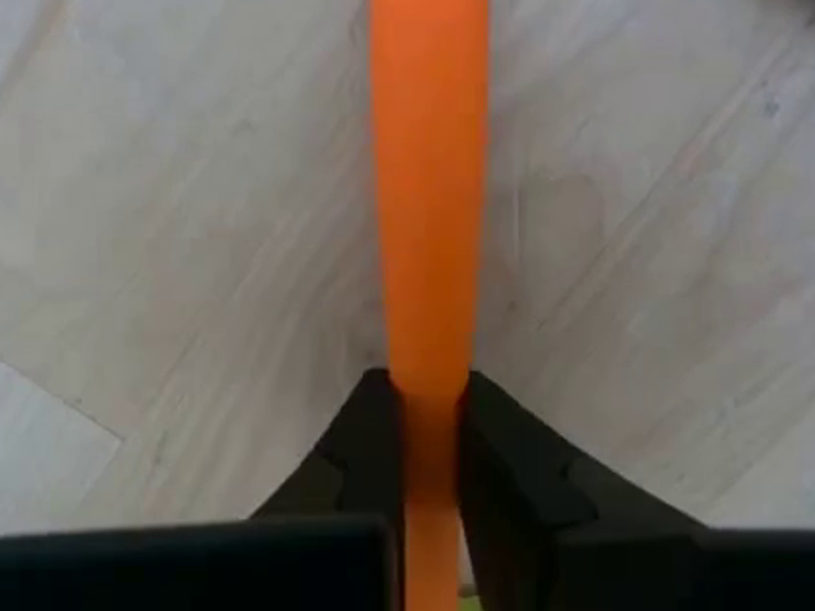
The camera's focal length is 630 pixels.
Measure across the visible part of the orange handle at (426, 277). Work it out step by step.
Real span ≈ 1.3 cm
Edge pixels: (383, 277), (474, 277)
Span in pixels = 474 - 383 = 91 px
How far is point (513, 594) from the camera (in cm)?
6.8
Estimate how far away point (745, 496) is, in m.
0.101
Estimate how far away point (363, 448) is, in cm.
7.6
